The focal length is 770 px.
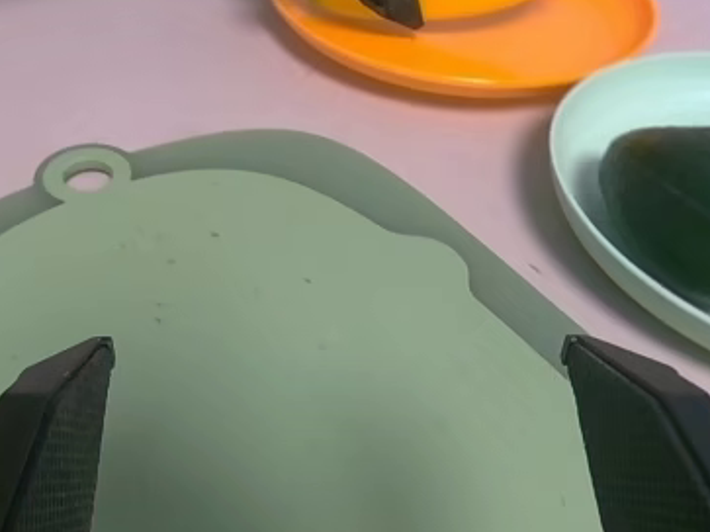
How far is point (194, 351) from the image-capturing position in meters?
0.25

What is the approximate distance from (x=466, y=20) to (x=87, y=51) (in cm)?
20.2

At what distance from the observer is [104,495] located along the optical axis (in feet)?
0.70

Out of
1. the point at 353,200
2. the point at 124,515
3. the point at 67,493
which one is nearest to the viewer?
the point at 67,493

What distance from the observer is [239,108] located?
14.37 inches

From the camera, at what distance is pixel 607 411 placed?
0.11 meters

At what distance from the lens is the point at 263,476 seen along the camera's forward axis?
224 mm

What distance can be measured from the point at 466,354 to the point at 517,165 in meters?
0.12

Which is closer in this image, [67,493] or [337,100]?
[67,493]

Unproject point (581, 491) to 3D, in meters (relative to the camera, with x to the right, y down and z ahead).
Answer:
(0.067, 0.068, 0.233)

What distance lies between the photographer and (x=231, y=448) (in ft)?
0.75

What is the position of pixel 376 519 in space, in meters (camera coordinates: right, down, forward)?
(0.006, 0.073, 0.219)

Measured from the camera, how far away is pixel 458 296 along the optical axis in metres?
0.28

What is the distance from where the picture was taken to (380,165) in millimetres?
338

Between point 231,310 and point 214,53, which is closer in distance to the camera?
point 231,310

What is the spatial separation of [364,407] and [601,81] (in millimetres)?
194

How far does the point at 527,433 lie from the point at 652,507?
0.494ft

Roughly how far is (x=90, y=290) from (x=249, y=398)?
74 mm

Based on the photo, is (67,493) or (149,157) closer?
(67,493)

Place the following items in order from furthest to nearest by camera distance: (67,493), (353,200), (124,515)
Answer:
1. (353,200)
2. (124,515)
3. (67,493)

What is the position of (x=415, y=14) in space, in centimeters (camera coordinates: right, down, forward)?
(2.9, -12.5, 39.8)

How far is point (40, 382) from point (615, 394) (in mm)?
81

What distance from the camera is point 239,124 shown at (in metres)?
0.35
